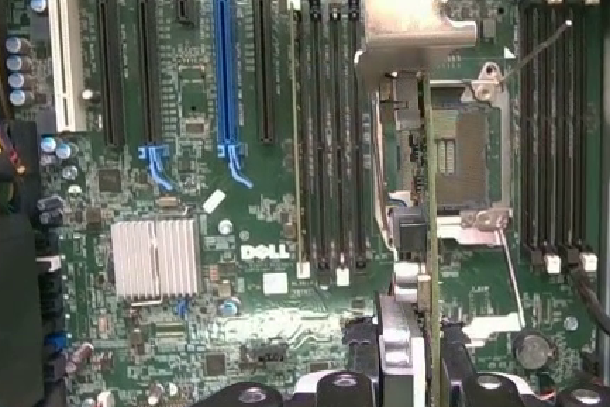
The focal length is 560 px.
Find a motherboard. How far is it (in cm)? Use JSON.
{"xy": [230, 179], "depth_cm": 30.3}
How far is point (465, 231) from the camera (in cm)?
30.4
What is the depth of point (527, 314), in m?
0.319
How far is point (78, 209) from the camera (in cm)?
30.0
